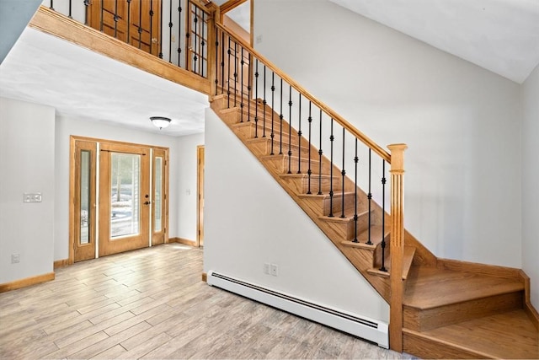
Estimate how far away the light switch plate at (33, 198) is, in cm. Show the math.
Edge pixels: (23, 198), (42, 197)
True size ≈ 24.1 cm
Size in the image = √((42 - 23)² + (198 - 197)²) = 19 px
Focal length ≈ 260 px
Distance from the camera = focal length · true size / size in the image = 260 · 24.1 / 19 = 329.8 cm
